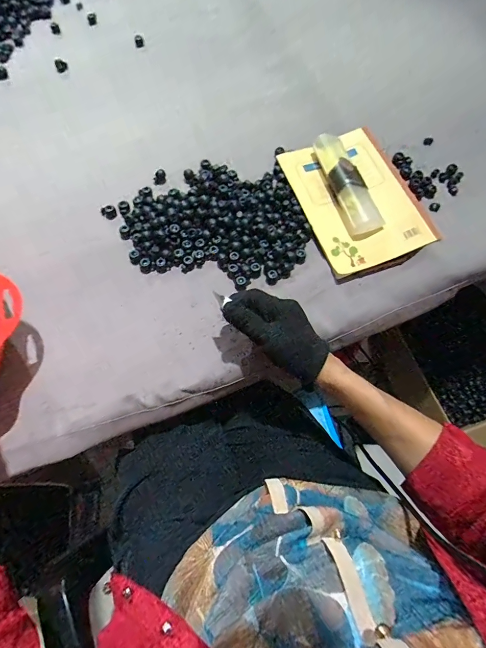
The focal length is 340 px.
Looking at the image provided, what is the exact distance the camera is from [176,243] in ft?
1.449

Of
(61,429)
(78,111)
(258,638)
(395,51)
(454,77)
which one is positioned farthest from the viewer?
(395,51)

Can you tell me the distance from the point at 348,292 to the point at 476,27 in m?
0.780

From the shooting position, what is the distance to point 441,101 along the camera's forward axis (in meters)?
0.928

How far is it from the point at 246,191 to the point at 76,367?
31.8 cm

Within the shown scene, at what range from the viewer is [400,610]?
0.826 feet

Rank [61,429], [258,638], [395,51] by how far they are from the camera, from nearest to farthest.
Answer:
[258,638]
[61,429]
[395,51]

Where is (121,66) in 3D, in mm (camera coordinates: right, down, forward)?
(-208, -443, 589)

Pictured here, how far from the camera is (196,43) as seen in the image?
59.5 cm

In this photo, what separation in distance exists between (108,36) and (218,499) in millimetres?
785

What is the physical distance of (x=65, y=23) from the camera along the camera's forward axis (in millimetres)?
629

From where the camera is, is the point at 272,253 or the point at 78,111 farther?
the point at 78,111

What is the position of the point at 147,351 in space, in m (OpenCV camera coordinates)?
(-0.113, 0.032, 0.404)

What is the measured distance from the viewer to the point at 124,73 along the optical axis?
588mm

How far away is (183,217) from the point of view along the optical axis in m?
0.447

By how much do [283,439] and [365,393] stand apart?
0.454 ft

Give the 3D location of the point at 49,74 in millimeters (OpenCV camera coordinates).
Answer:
(-326, -420, 576)

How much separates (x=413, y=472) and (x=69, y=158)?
25.19 inches

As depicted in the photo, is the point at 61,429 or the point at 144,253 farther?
the point at 144,253

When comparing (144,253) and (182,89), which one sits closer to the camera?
(144,253)

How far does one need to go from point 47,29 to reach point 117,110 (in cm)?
22.2

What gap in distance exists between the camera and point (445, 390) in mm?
744

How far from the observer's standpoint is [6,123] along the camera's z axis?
0.553 m
